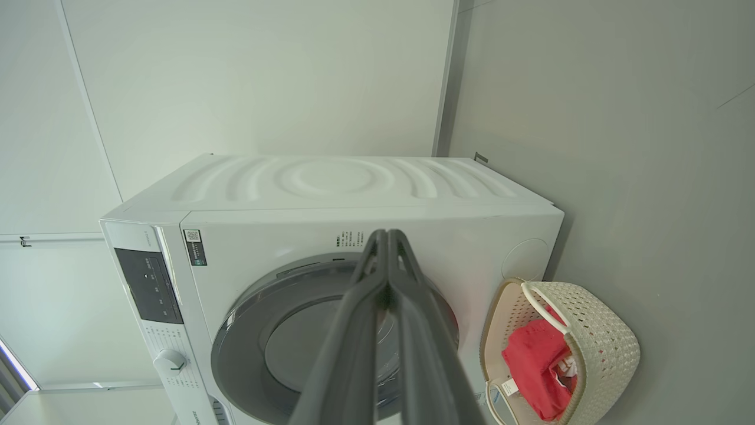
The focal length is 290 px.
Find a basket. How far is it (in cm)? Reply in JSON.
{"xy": [598, 337], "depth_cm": 35.3}
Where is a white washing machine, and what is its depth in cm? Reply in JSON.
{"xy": [237, 239], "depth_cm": 39.2}
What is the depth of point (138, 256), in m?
0.39
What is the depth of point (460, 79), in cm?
85.9
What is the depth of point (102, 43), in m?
0.71
